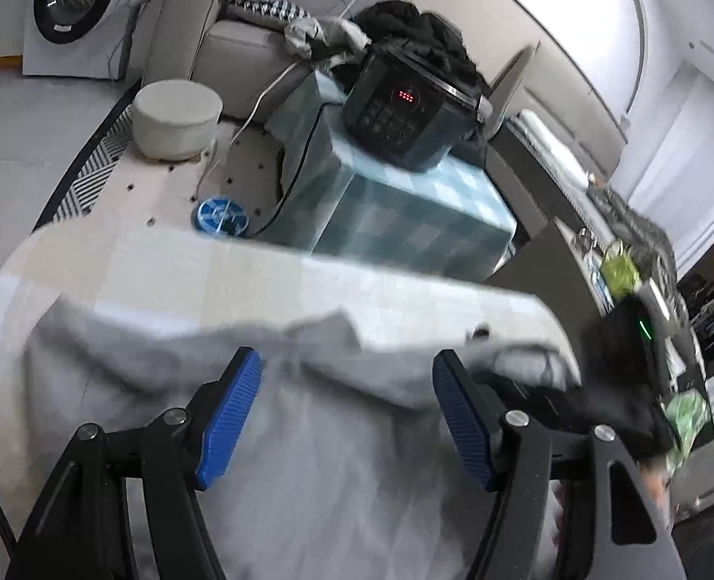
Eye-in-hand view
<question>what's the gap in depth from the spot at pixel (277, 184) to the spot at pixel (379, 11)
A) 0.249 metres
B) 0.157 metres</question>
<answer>B) 0.157 metres</answer>
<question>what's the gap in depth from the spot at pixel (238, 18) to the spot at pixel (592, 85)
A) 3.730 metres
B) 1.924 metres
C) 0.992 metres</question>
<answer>C) 0.992 metres</answer>
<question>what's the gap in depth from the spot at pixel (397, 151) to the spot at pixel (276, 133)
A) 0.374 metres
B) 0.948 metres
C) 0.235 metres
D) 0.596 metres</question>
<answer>A) 0.374 metres</answer>
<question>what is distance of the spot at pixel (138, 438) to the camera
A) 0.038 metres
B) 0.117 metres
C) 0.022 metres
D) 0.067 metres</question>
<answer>D) 0.067 metres</answer>
